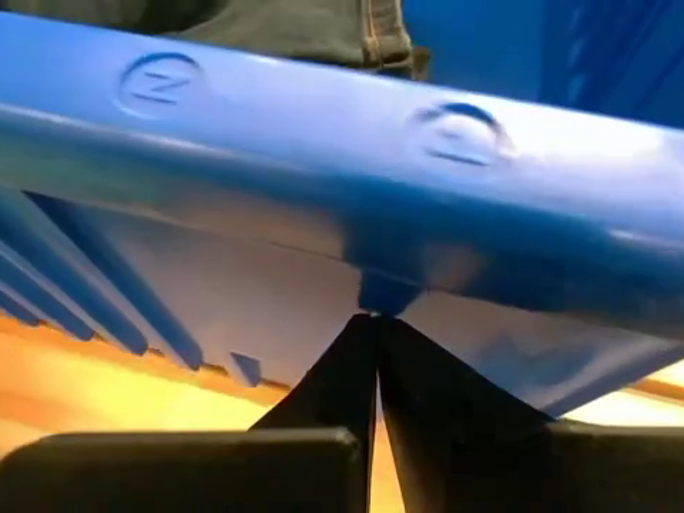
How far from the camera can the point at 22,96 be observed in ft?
0.21

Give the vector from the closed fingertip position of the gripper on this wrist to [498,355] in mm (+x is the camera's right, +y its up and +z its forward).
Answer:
(29, -5, 3)

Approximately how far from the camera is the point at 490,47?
29.6 cm

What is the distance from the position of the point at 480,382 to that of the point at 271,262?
0.05 metres

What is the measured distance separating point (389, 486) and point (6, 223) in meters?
0.20

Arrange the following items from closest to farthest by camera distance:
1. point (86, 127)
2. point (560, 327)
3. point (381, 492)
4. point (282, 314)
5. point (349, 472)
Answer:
point (349, 472) → point (86, 127) → point (560, 327) → point (282, 314) → point (381, 492)

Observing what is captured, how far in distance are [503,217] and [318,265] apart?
0.136 feet

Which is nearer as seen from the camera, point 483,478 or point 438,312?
point 483,478

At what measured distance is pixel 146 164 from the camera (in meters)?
0.06

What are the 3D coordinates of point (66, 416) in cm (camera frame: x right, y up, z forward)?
(-15.2, -8.8, 25.0)

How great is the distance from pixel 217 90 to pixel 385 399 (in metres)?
0.06

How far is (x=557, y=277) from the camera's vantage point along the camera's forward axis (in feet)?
0.21

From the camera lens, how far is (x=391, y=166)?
6.2 centimetres

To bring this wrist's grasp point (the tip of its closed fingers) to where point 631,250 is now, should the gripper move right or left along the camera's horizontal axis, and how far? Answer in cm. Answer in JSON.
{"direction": "right", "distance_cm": 2.8}

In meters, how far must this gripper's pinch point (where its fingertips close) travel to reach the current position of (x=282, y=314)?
0.03

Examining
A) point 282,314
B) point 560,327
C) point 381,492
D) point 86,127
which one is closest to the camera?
point 86,127

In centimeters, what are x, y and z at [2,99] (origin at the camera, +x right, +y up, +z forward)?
(-4.9, 2.3, 6.5)

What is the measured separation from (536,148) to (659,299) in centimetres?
2.6

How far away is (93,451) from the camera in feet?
0.11

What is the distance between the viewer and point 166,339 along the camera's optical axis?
0.512ft

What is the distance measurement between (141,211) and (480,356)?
0.09 metres

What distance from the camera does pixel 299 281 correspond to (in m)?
0.10

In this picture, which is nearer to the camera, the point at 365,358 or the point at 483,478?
the point at 483,478

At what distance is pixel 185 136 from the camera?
0.208 ft

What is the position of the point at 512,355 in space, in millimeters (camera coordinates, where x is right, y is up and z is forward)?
(41, -24, 110)

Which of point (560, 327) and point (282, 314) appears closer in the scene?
point (560, 327)

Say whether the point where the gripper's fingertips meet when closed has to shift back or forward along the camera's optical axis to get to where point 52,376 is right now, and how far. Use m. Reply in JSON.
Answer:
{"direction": "forward", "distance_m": 0.150}
